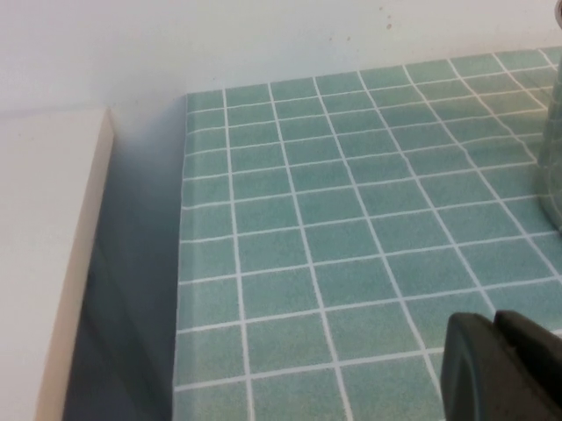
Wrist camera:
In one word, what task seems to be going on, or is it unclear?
Unclear
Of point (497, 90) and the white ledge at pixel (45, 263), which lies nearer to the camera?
The white ledge at pixel (45, 263).
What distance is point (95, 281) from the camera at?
762 mm.
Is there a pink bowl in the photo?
No, there is no pink bowl in view.
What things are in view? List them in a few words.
Green tiled surface, white ledge, grey object at right edge, dark gripper
